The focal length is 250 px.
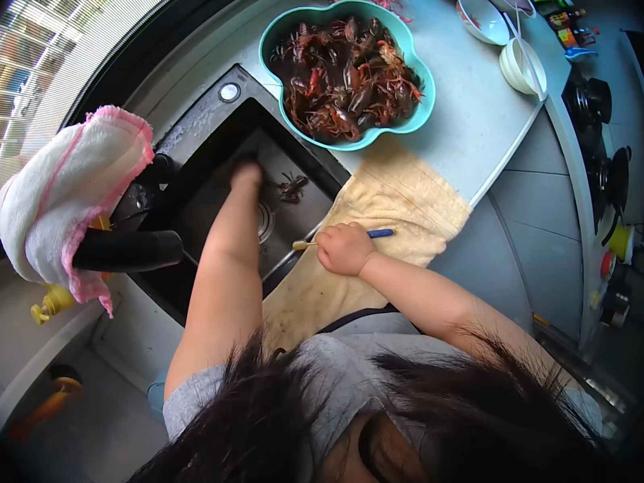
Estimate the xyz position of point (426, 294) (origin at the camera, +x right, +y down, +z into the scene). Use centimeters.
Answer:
(13.7, 7.0, 30.2)

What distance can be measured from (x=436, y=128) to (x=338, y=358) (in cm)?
43.0

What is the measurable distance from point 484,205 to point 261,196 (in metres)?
1.437

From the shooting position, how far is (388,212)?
0.427 metres

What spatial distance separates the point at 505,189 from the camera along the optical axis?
1205 millimetres

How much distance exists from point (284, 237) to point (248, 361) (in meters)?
0.614

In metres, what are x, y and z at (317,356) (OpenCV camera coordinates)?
(-0.004, 0.120, 0.240)

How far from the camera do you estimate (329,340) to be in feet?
0.849

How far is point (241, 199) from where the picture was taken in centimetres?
40.1

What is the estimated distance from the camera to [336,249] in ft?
1.309

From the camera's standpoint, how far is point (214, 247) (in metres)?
0.316

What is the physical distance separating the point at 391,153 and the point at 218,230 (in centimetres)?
31.4

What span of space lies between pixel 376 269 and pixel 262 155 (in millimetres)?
407

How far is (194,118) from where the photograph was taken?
0.352m

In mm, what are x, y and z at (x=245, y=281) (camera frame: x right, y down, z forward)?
(-98, 51, 305)

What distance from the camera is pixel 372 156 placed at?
1.324ft

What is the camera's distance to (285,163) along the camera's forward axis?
58.5cm

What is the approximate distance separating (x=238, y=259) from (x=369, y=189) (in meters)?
0.244
